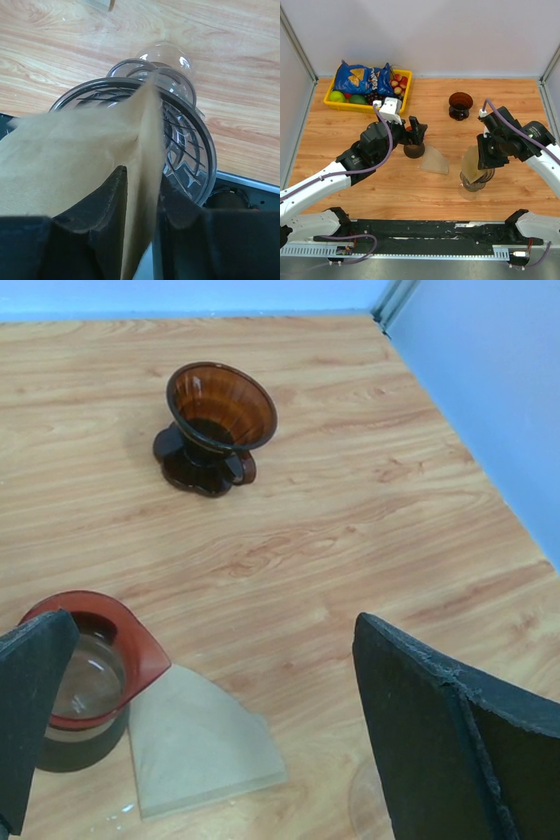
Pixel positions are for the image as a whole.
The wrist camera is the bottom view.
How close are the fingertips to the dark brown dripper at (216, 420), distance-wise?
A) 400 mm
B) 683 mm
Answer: A)
